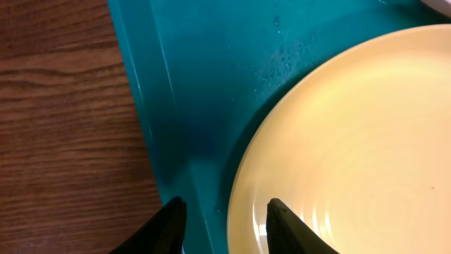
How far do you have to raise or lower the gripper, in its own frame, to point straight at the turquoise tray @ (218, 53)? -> 5.4 cm up
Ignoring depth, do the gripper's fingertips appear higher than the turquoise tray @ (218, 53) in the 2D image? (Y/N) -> N
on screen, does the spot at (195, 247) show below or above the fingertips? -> below
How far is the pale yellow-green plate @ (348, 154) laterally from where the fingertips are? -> 6.6 cm to the right
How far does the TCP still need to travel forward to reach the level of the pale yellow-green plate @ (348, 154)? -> 3.2 cm
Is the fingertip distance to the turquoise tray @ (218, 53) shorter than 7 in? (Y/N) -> Y
